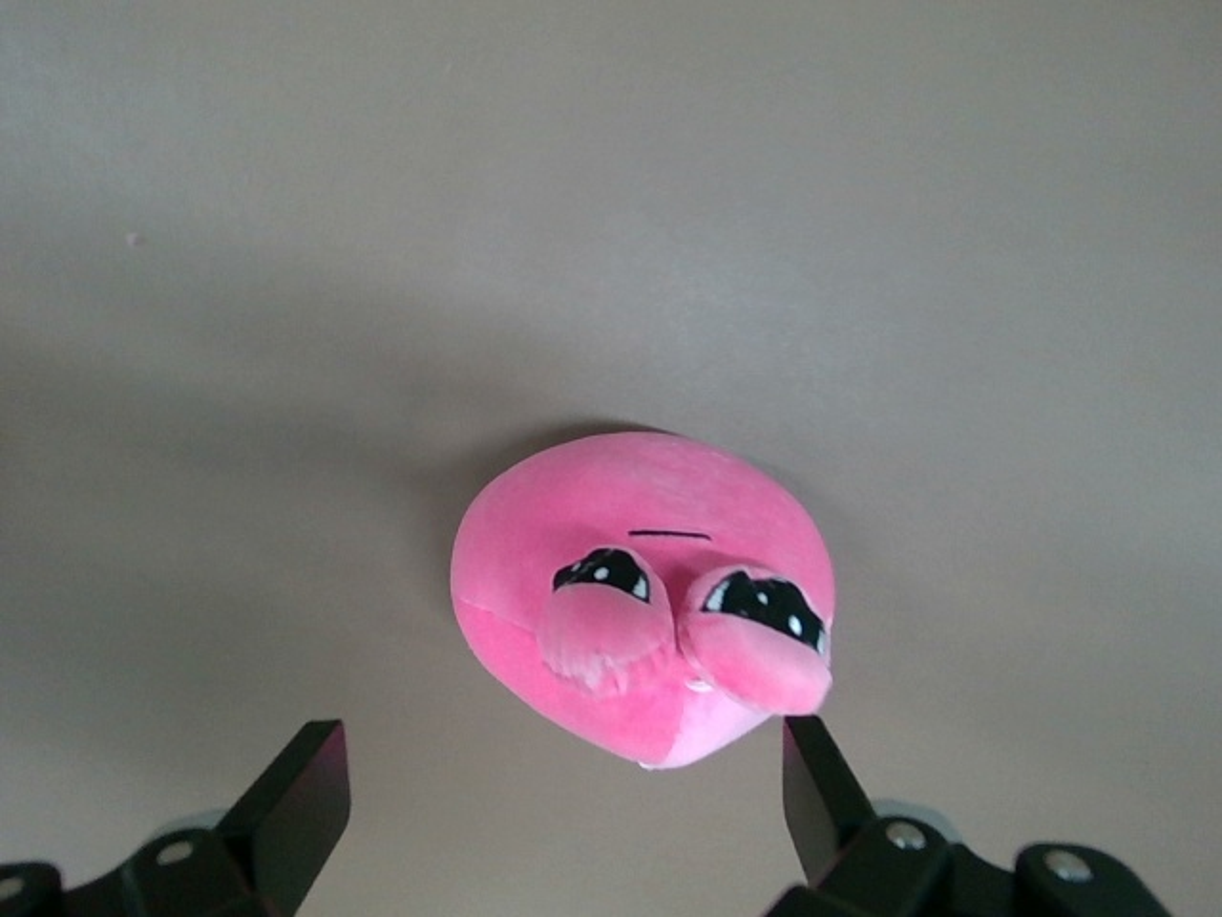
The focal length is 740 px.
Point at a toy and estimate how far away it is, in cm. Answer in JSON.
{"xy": [642, 587], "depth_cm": 25.0}
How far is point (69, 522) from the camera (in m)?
0.404
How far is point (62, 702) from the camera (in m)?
0.423
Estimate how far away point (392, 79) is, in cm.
36.7
